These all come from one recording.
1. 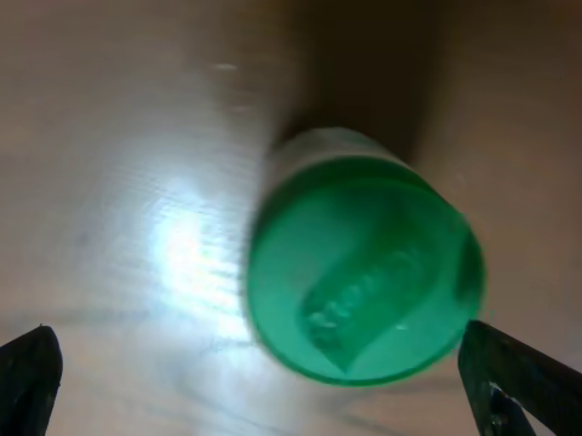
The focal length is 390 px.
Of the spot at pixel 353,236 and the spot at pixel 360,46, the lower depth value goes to the spot at pixel 353,236.
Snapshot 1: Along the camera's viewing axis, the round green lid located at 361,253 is 101mm out.
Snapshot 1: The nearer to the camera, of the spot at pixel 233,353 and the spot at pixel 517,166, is the spot at pixel 517,166.
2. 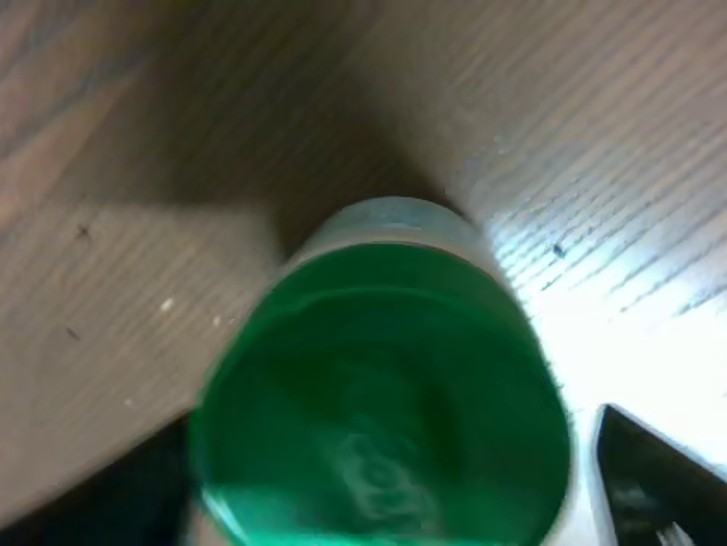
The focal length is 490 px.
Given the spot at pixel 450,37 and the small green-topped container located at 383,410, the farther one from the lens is the spot at pixel 450,37.
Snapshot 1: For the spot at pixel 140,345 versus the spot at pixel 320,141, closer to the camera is the spot at pixel 320,141.
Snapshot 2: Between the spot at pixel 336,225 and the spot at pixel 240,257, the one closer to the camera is the spot at pixel 336,225.
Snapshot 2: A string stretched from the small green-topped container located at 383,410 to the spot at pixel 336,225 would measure 66mm.
